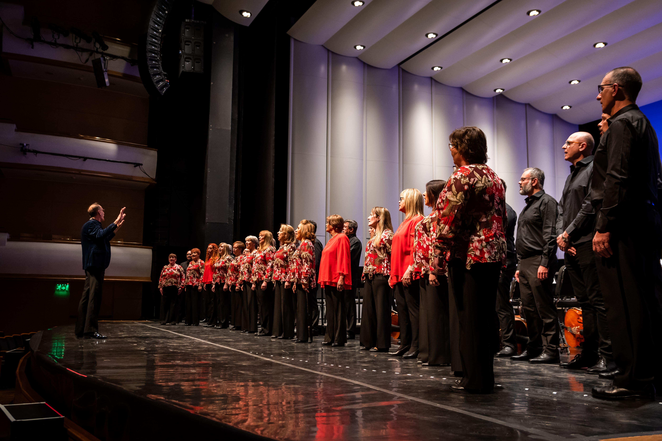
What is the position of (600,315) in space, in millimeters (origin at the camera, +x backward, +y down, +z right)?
(-3432, 639, 1817)

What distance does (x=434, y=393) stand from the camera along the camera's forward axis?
2633 millimetres

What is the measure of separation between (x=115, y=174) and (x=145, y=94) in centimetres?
289

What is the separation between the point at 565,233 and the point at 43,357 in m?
3.80

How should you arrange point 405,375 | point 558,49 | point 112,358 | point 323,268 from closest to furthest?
point 405,375, point 112,358, point 323,268, point 558,49

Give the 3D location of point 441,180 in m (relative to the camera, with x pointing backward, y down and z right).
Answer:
(-4.21, -0.33, 0.91)

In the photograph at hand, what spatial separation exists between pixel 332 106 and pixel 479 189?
1112 centimetres

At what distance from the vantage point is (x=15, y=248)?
41.1ft

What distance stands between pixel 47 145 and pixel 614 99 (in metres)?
13.6

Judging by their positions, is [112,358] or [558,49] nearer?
[112,358]

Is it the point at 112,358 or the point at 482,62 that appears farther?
the point at 482,62

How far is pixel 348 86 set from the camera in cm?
1369

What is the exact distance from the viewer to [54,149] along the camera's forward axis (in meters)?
13.2

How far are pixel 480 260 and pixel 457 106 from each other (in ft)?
44.0

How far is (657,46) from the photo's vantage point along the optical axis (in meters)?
12.2

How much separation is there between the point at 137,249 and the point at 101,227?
7.96 metres

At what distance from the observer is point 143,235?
1533 centimetres

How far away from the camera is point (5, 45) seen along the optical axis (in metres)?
12.7

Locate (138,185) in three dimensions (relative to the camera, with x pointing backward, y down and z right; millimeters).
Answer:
(-14875, -1023, -5617)

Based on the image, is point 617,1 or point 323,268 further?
point 617,1

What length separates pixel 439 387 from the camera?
2.86m

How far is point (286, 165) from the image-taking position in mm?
12703

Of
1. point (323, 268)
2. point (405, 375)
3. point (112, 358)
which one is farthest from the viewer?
point (323, 268)
